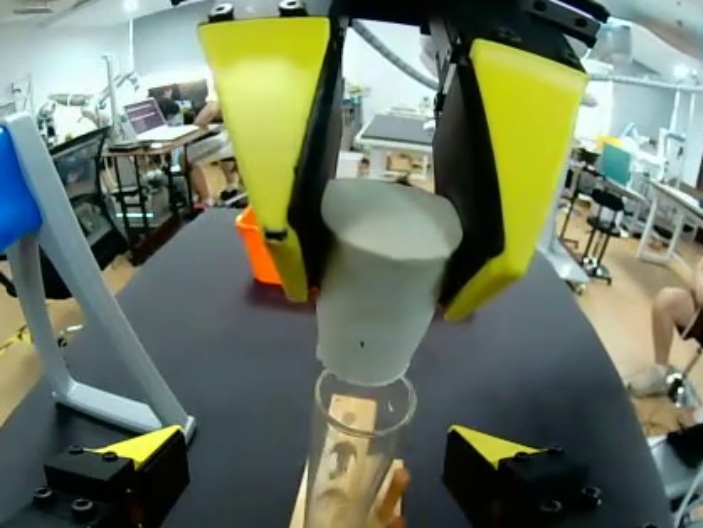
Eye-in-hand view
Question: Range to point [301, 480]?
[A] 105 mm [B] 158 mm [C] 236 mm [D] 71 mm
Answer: C

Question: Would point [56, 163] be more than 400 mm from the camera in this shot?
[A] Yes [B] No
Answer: A

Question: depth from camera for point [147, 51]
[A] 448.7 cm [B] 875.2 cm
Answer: A

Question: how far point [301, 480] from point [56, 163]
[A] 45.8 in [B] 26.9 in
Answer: A

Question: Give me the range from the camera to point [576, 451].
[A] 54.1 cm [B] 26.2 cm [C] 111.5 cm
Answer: B

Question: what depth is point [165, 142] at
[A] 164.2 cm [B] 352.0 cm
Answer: A

